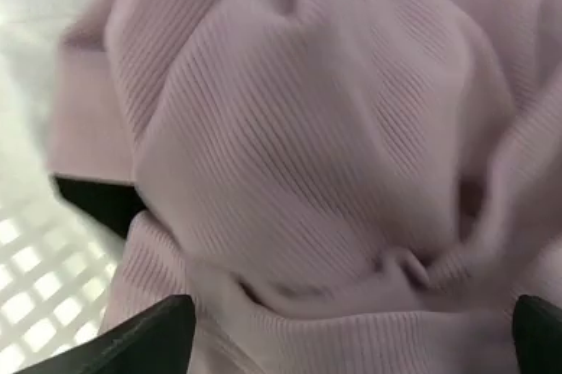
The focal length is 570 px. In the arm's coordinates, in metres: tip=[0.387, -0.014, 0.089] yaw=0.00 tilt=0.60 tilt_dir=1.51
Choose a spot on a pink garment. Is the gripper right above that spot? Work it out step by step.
Pink garment: at (372, 111)
Going straight down, the gripper lands at: (352, 311)
Error right in the picture ≈ 0.004 m
Error up in the picture ≈ 0.052 m
Picture right, in the arm's axes = (cos(yaw), sin(yaw)) = (cos(0.00), sin(0.00)) = (1.000, 0.000)
Picture up, in the arm's axes = (-sin(yaw), cos(yaw)) = (0.000, 1.000)
Move = error right × picture right + error up × picture up = 0.004 × (1.000, 0.000) + 0.052 × (0.000, 1.000) = (0.004, 0.052) m
New position = tip + move = (0.387, -0.014) + (0.004, 0.052) = (0.391, 0.038) m
Distance to move = √(0.004² + 0.052²) = 0.052 m
Lined up (within 0.02 m)? 0.052 ≥ 0.02, so no
